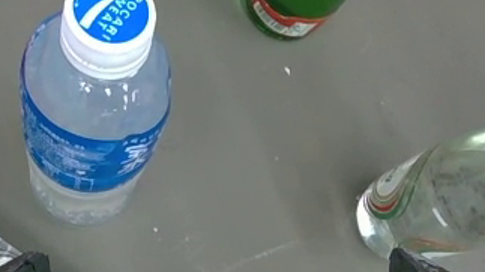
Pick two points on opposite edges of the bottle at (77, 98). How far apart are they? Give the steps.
Real size ≈ 5.7 cm
Edge pixels: (21, 102), (169, 93)
Apparent size = √((169 − 21)² + (102 − 93)²) = 148 px
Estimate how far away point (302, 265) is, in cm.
40.0
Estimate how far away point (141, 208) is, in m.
0.385
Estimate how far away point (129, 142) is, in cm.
23.3
